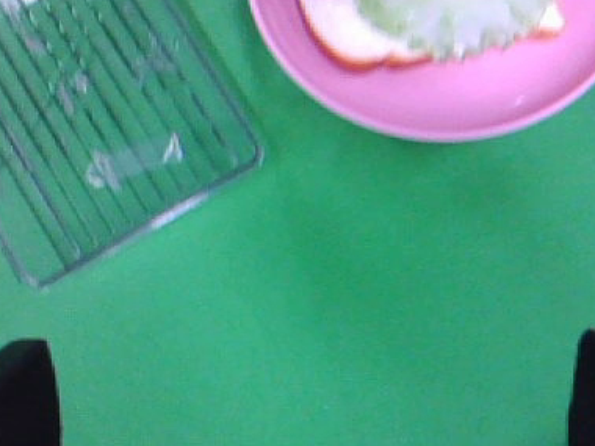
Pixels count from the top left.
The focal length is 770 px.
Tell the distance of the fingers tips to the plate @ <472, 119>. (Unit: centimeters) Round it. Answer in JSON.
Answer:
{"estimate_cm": 31}
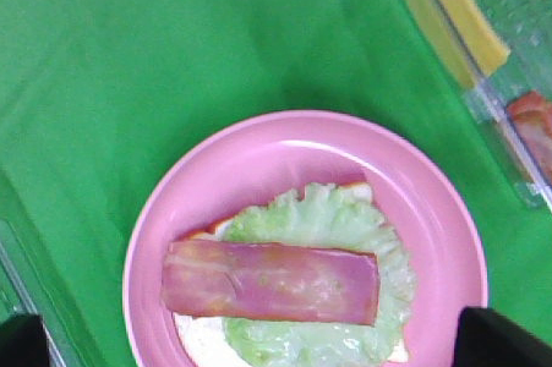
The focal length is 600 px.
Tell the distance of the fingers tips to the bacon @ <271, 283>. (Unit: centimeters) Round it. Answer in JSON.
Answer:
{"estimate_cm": 23}
